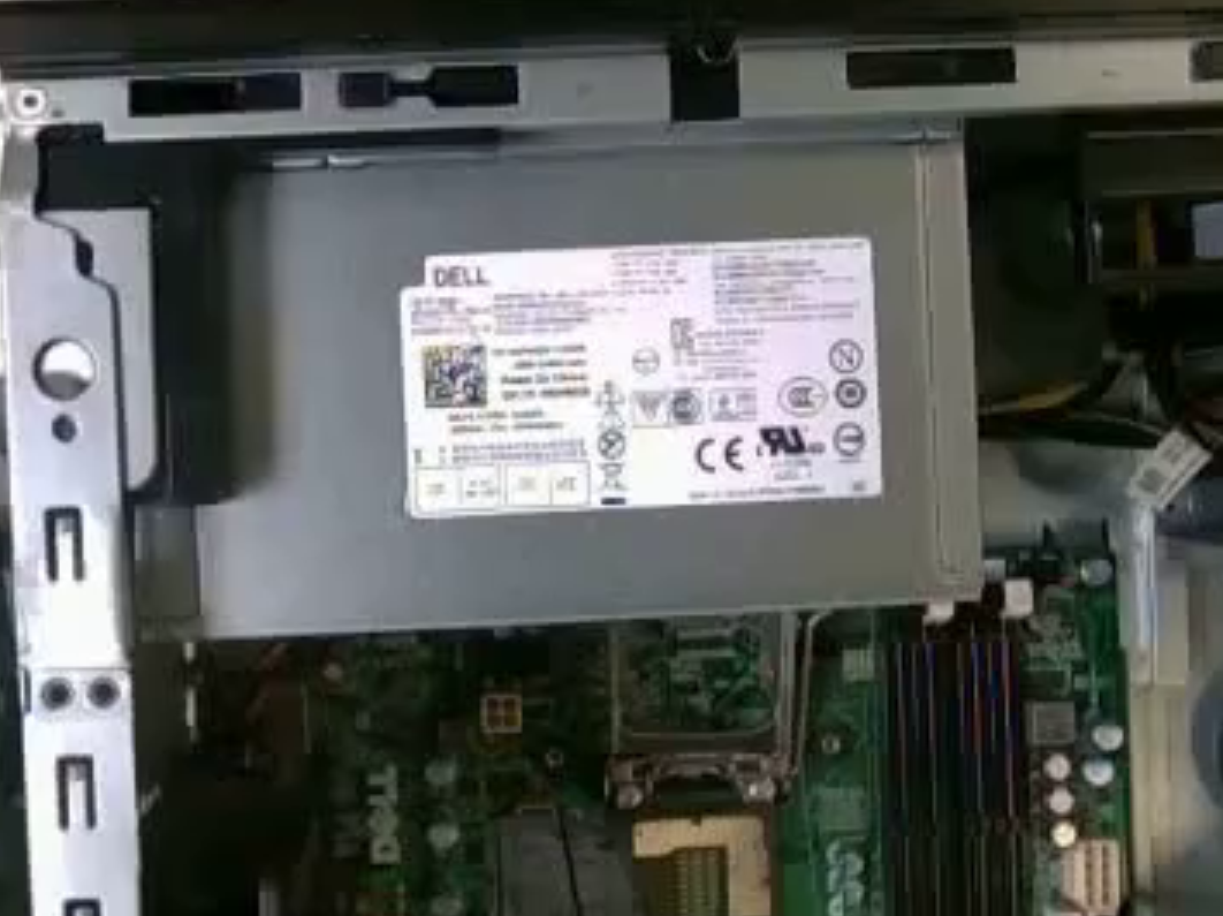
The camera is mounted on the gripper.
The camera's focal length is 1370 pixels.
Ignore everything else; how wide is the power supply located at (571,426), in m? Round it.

0.08 m.

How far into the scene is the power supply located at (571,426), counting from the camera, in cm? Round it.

22 cm.

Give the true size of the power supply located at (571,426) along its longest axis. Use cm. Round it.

12 cm.

